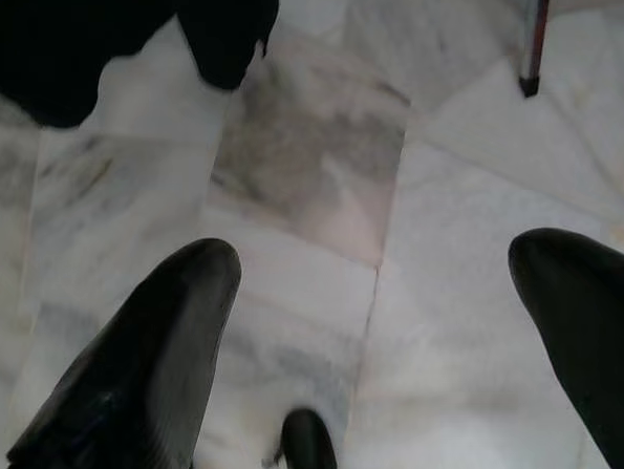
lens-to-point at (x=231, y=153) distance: 73 centimeters
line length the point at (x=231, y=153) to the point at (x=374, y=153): 24 centimeters
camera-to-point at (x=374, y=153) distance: 70 centimeters
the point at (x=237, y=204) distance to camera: 71 centimeters
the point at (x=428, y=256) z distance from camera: 67 centimeters
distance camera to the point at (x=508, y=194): 67 centimeters
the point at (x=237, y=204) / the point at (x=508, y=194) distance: 44 centimeters
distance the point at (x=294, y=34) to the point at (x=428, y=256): 46 centimeters
